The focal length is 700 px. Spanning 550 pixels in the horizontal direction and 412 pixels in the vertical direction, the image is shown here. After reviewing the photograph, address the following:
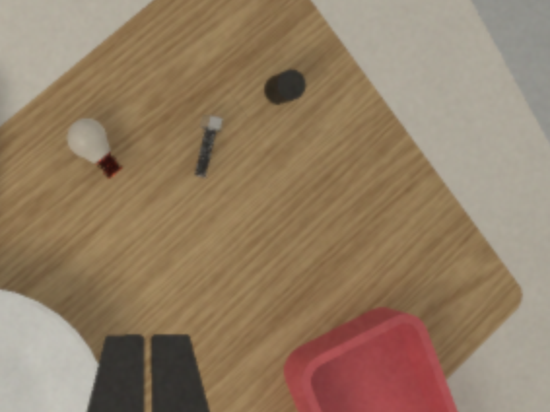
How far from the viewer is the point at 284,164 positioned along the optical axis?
1.457 feet

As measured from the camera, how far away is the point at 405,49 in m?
0.475

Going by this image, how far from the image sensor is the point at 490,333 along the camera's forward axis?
50.2cm

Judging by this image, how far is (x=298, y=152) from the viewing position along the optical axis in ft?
1.468

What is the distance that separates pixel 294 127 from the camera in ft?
1.464

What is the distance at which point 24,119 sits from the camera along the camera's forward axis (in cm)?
38.3

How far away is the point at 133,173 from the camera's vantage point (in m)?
0.408

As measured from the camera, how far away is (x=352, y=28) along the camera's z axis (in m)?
0.460

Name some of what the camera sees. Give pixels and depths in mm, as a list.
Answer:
- bolt (206, 142): 416 mm
- bulb (92, 144): 378 mm
- cap (284, 86): 420 mm
